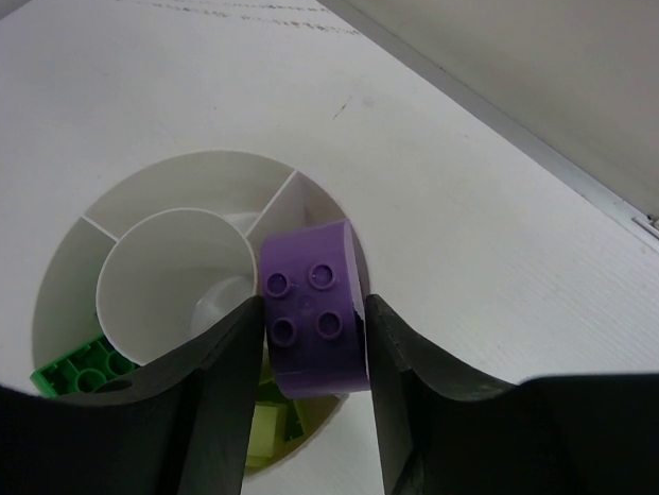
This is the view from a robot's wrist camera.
Operator: From this vantage point, how far off is the round white divided dish seen at (190, 163)? Tell me briefly.
Robot: Maybe 20.4 cm.
Operator: I'm checking: point (313, 482) further than 10 cm from the camera?
Robot: yep
Operator: Measure the small lilac studded plastic brick seen at (308, 355) to the round white divided dish seen at (190, 163), straight line. Tell me briefly.
Robot: It comes to 11.8 cm.
